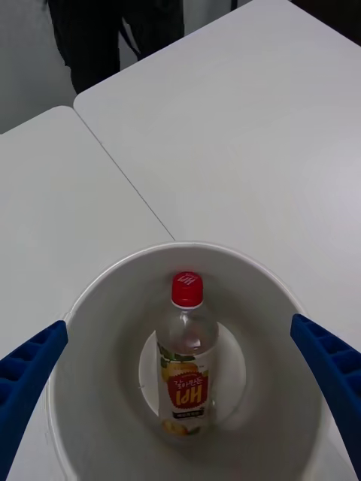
Should a claim that the bottle at column 186, row 340 takes up more space than the red cap at column 184, row 289 be corrected?

no

Should I tell someone to clear more table space for the bottle at column 186, row 340 than for the red cap at column 184, row 289?

yes

